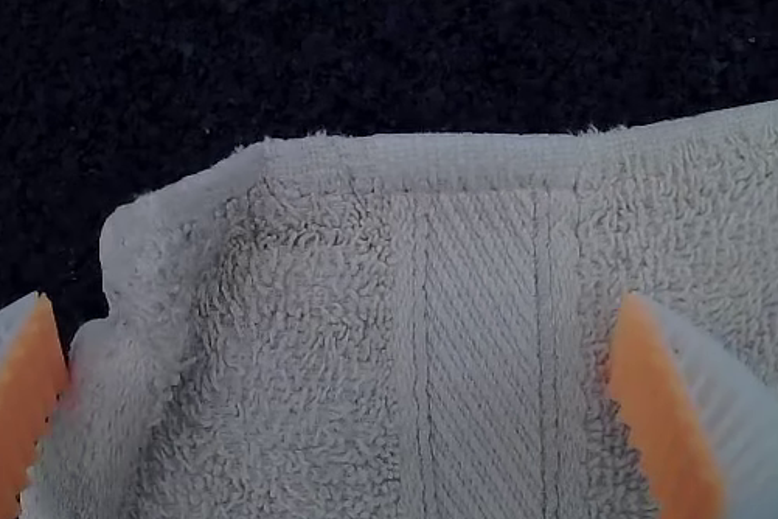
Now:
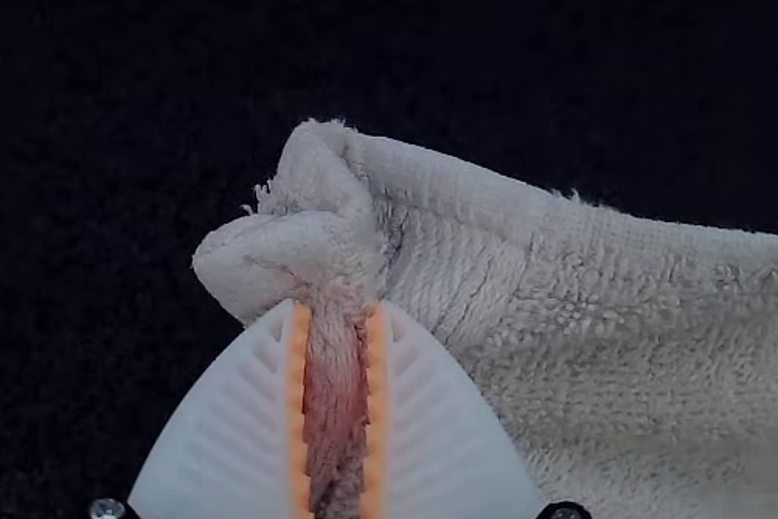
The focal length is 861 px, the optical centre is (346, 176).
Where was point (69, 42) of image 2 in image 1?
out of view
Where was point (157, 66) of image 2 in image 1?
out of view
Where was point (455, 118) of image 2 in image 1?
out of view
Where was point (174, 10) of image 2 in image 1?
out of view
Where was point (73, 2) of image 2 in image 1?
out of view
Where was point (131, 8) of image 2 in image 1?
out of view
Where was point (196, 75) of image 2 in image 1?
out of view
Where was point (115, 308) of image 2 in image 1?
out of view
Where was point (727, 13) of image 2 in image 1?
out of view
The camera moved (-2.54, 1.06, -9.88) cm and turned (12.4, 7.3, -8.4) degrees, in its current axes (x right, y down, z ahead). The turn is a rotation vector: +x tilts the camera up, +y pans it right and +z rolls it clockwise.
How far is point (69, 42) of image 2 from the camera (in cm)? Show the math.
Same point in image 1: out of view, so can't triangulate
Estimated depth: about 23.3 cm
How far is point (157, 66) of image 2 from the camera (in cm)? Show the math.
Same point in image 1: out of view, so can't triangulate
Estimated depth: about 23.1 cm
